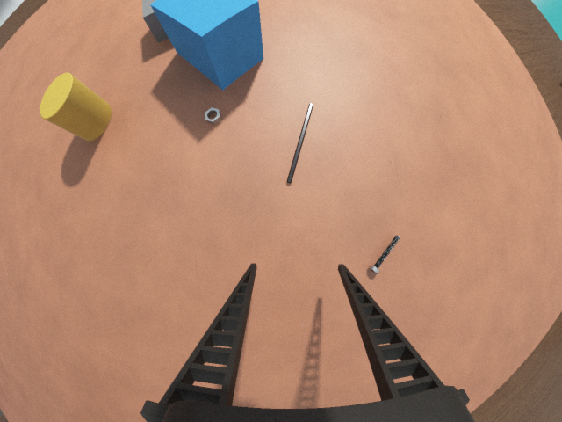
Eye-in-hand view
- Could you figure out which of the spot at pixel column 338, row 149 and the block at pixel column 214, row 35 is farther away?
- The spot at pixel column 338, row 149.
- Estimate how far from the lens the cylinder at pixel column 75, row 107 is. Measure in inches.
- About 5.9 inches.
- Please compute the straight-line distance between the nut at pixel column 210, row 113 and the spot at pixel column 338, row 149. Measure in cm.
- About 11.7 centimeters.
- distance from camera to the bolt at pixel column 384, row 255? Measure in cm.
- About 18.9 centimeters.
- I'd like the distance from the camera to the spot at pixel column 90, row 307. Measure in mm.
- About 189 millimeters.
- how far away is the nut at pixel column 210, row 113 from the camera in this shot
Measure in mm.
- About 202 millimeters.
